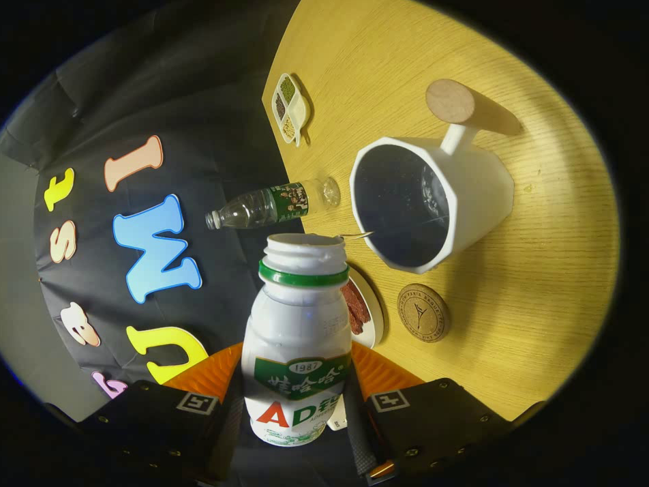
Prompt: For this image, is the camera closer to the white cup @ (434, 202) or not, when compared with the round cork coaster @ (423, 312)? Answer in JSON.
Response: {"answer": true}

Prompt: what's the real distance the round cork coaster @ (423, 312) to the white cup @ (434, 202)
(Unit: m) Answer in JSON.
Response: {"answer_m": 0.158}

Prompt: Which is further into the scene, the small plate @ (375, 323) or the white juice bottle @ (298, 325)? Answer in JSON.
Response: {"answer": "small plate"}

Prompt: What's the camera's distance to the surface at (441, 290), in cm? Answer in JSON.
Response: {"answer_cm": 21.8}

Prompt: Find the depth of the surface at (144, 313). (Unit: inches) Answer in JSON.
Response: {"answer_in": 20.3}

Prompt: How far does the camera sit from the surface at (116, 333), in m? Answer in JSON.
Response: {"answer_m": 0.470}

